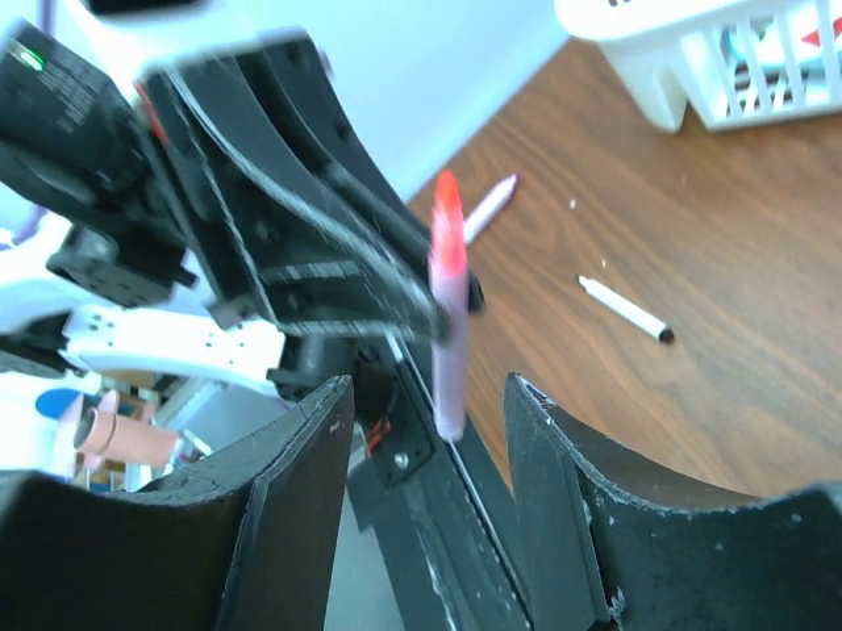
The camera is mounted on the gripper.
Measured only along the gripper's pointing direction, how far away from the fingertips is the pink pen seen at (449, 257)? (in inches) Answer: Approx. 1.0 inches
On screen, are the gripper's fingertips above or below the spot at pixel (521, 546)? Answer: Above
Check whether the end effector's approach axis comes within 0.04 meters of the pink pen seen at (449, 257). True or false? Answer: True
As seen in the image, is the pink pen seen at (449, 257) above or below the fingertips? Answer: Above
